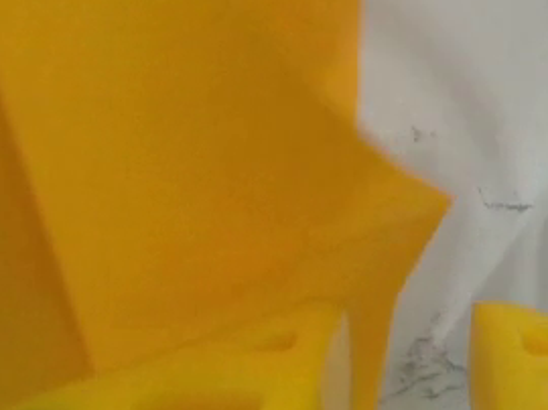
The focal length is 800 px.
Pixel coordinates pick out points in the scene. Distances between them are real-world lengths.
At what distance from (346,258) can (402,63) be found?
1.37 inches

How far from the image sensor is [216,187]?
0.115 metres

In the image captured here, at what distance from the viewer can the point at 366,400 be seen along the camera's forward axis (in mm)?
156

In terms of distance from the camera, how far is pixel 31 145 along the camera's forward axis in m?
0.097

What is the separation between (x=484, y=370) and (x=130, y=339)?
53 millimetres

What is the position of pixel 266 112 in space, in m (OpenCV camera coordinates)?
(-0.001, -0.013, 0.117)

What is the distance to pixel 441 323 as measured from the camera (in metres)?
0.165

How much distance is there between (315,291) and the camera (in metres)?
0.136

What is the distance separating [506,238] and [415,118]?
0.152 feet

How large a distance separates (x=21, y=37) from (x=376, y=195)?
0.222 ft

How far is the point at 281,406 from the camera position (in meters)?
0.070

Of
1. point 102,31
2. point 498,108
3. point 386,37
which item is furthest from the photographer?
point 498,108

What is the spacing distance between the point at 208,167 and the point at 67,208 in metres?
0.020

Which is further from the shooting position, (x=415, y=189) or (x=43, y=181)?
(x=415, y=189)

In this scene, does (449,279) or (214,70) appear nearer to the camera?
(214,70)

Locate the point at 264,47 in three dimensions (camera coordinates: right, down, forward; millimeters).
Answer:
(-1, -22, 113)

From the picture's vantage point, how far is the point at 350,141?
130mm

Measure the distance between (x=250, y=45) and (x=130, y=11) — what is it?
1.9 centimetres

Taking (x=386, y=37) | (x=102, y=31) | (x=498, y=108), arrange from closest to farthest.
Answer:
(x=102, y=31) → (x=386, y=37) → (x=498, y=108)

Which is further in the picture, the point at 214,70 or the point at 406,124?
the point at 406,124

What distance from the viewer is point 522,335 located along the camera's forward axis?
80 mm

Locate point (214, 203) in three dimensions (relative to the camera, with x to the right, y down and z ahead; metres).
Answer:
(-0.008, 0.000, 0.116)

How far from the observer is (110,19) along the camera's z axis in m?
0.097
